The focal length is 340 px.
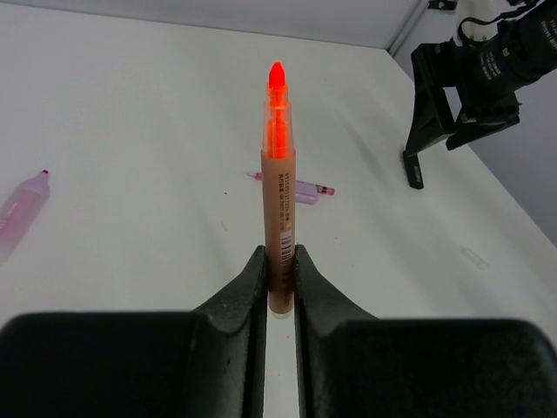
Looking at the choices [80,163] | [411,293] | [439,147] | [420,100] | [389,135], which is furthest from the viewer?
[439,147]

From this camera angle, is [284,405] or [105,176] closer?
[284,405]

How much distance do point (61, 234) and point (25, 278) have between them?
1.83 inches

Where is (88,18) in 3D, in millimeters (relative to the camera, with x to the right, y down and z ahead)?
(-289, -284, 500)

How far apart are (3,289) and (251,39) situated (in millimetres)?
555

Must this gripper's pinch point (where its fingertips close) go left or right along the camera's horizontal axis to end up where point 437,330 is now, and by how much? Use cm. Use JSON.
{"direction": "right", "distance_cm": 1.7}

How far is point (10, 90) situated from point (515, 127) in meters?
0.836

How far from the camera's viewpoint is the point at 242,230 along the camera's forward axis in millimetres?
385

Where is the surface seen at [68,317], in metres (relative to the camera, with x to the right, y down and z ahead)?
(-0.024, 0.012, 0.037)

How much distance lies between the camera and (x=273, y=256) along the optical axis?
0.407 ft

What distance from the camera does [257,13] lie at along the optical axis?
2.134 ft

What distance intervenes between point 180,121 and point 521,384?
0.464 metres

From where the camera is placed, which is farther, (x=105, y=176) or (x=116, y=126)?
(x=116, y=126)

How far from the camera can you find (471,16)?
1.172 ft

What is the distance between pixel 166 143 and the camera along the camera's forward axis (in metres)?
0.417

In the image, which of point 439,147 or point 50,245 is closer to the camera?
point 50,245

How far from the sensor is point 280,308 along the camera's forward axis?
0.448ft

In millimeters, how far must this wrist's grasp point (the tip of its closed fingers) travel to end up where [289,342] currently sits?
213

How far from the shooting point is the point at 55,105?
0.389m

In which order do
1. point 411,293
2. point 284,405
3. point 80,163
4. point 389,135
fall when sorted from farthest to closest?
point 389,135
point 411,293
point 80,163
point 284,405

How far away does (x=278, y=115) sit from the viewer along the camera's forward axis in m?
0.095

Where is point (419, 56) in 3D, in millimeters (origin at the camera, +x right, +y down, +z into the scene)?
(146, -166, 365)

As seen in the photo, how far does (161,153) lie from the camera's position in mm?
405

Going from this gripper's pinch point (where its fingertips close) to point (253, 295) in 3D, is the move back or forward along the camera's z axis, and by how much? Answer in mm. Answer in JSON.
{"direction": "back", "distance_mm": 58}

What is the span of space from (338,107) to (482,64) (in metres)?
0.294

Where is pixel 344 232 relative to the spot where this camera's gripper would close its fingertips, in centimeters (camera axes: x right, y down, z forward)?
(8.0, 0.9, 29.0)

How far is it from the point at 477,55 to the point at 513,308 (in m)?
0.349
